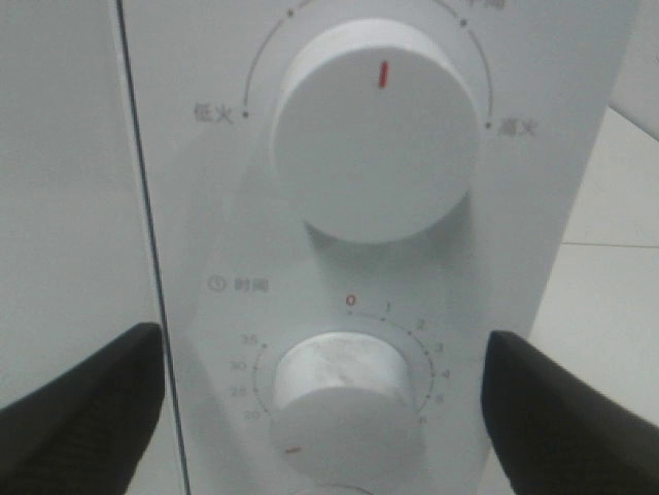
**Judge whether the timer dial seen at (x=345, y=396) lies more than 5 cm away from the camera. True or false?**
true

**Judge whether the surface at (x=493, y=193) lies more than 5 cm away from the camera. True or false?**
true

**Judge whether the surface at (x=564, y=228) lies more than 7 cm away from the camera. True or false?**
true

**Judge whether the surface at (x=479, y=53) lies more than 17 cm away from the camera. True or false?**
false

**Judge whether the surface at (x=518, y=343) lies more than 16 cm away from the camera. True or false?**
false

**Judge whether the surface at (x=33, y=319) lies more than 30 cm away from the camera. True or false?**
false

